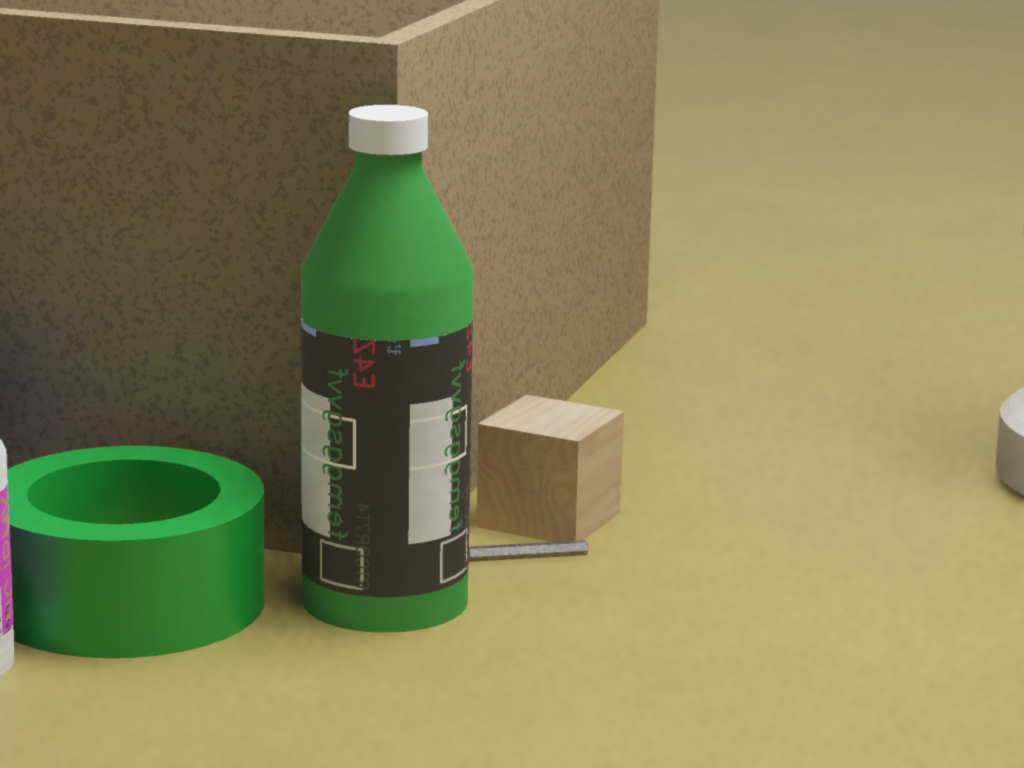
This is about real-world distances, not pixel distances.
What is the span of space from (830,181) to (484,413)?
0.684 metres

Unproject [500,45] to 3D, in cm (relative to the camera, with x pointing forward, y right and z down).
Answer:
(113.1, -0.5, -14.9)

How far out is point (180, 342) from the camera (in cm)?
107.5

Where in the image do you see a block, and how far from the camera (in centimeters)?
(549,469), 109.6 centimeters

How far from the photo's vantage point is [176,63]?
104.0 cm

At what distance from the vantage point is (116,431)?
109.7cm

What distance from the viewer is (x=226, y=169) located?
1046 mm

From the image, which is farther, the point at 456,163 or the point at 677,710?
the point at 456,163

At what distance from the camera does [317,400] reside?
99.0 centimetres

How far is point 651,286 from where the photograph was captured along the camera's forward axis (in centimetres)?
151.2

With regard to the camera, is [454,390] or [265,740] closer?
[265,740]

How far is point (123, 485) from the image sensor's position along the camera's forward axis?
105.4 cm

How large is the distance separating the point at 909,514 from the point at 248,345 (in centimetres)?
30.8

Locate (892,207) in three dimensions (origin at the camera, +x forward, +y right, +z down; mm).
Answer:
(1720, 255, -118)

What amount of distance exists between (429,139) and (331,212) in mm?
86

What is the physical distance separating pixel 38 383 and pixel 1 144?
0.104 m

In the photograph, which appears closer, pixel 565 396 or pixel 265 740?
pixel 265 740

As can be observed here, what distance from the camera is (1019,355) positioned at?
1391mm
